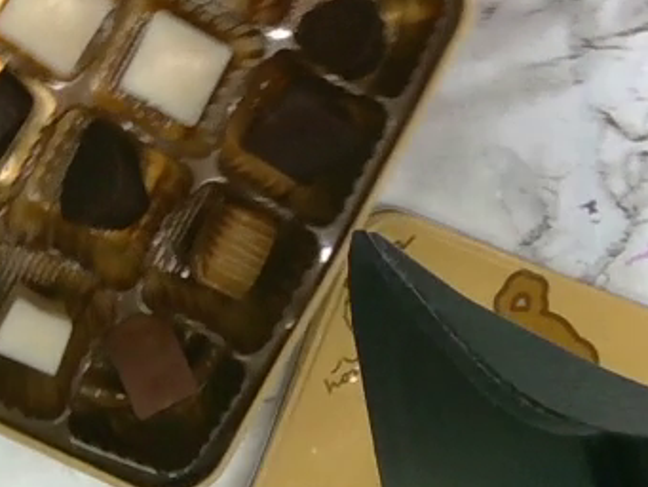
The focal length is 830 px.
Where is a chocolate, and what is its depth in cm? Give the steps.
Position in the image: (101, 189)
Opposite edges: (98, 227), (119, 130)
Size in the image = sqrt((119 - 98)**2 + (227 - 130)**2) = 99 px
True size ~ 3.0 cm
Distance = focal length * true size / size in the image = 830 * 3.0 / 99 = 25.2 cm
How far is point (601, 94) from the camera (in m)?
0.309
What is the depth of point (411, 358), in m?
0.098
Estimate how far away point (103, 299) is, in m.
0.253
